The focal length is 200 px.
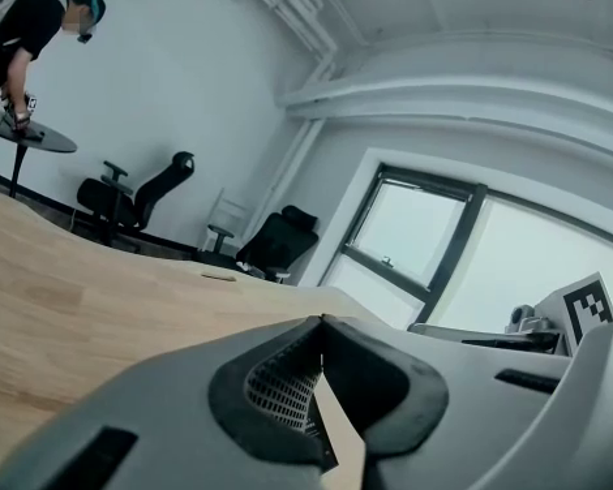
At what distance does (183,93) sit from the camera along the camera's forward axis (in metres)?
1.35

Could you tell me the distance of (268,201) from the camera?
2.02 metres

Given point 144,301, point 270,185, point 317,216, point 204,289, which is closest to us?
point 144,301

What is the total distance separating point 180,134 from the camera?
152.6 cm

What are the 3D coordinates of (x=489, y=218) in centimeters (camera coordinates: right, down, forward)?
(133.1, -15.6, 110.7)

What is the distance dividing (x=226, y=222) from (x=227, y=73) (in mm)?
1616

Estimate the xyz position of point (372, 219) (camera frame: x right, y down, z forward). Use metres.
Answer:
(0.625, -0.234, 1.797)

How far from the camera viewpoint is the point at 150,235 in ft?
5.73

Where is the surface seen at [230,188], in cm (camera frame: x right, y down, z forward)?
(-86.4, -62.4, 207.8)

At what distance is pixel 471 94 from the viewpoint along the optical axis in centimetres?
72.6

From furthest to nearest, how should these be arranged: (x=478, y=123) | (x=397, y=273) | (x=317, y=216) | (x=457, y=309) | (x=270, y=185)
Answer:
(x=270, y=185) > (x=317, y=216) > (x=397, y=273) > (x=457, y=309) > (x=478, y=123)

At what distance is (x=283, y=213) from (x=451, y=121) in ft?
5.14

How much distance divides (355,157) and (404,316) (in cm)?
142.1

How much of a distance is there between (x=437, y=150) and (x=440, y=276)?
35.92 inches

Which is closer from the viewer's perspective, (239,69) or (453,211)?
(453,211)

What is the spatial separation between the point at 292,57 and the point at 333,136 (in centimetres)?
116.7

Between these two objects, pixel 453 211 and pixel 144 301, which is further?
pixel 453 211

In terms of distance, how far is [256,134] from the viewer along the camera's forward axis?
197.8cm

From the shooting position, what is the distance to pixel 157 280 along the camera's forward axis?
406 mm

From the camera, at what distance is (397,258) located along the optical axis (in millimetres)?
1568

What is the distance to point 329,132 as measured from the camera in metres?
1.99

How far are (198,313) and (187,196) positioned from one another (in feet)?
6.13

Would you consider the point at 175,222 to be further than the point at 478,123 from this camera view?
Yes
